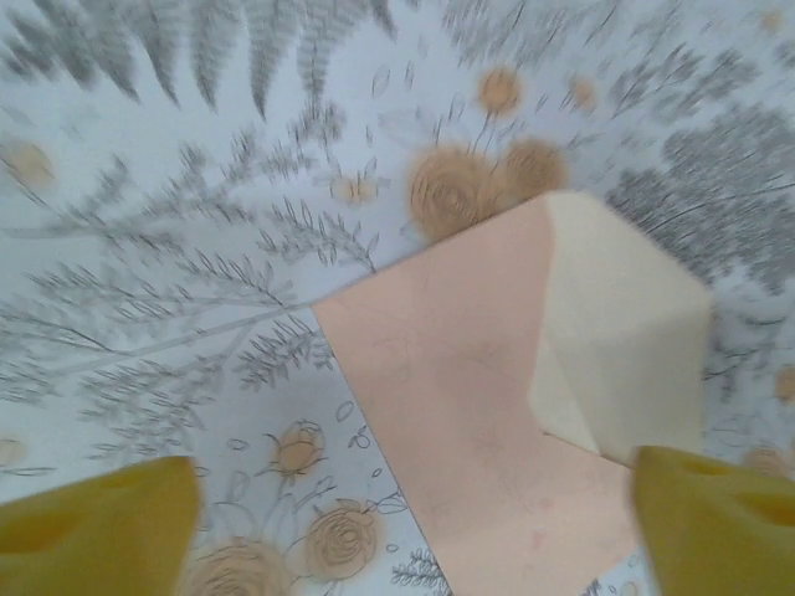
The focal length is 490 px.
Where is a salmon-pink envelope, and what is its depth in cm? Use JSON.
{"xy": [519, 509], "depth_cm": 20.1}
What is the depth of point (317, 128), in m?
0.189
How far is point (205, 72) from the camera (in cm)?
17.7
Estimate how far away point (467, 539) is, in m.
0.194
